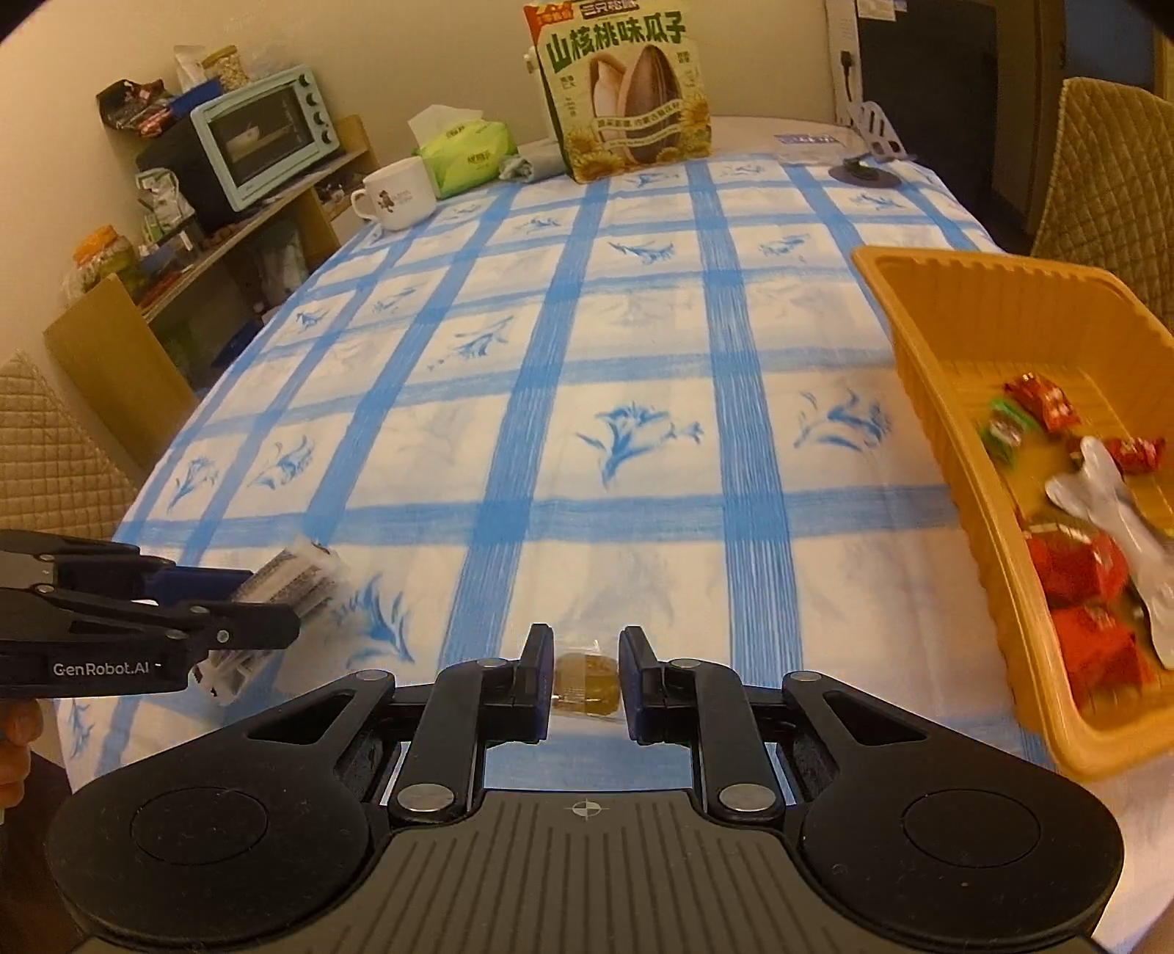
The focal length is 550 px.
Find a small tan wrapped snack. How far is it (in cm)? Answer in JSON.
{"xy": [585, 678], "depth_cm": 13.0}
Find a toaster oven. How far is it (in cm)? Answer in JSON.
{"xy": [261, 136], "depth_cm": 94.7}
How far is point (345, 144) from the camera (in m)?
1.187
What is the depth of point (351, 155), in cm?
116.5
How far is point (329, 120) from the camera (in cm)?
110.6
